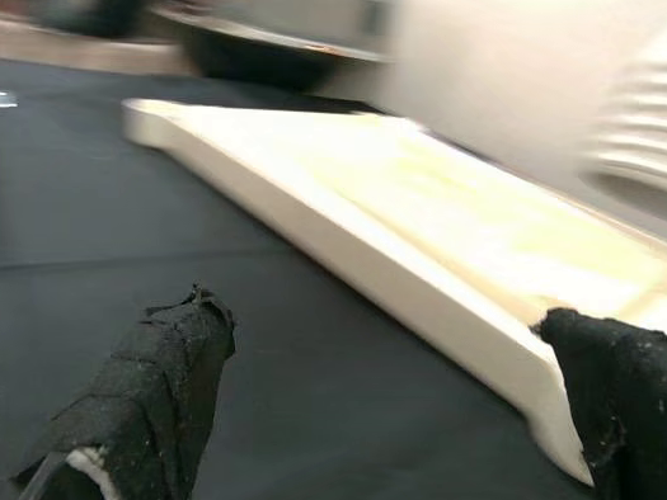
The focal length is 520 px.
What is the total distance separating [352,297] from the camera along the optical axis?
333 millimetres

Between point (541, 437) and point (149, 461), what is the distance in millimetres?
238

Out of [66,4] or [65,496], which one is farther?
[66,4]

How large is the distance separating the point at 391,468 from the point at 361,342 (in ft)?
0.281

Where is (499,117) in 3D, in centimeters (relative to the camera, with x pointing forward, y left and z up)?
(86.9, -28.3, 22.6)

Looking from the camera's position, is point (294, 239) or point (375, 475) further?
point (294, 239)

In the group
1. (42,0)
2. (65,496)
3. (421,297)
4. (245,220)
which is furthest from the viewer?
(42,0)

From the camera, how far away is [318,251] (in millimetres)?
369

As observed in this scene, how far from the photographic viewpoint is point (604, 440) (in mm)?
79

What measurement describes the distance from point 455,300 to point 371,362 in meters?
0.060

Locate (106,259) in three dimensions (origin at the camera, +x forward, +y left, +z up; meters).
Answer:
(0.328, 0.141, -0.006)

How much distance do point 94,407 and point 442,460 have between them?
0.654ft

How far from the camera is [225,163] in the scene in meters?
0.449

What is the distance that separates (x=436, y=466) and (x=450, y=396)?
49mm

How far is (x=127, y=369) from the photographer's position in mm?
70

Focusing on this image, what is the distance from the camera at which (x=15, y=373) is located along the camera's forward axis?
230 mm

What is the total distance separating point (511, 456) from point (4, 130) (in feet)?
1.643

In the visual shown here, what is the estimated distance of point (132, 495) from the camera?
0.207 ft

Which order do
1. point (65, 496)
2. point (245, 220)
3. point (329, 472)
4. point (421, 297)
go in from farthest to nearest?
point (245, 220)
point (421, 297)
point (329, 472)
point (65, 496)

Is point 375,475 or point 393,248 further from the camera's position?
point 393,248

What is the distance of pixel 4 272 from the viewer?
29.5cm

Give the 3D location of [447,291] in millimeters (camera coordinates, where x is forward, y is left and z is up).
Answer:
(298, -67, -24)

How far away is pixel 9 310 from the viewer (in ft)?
0.878
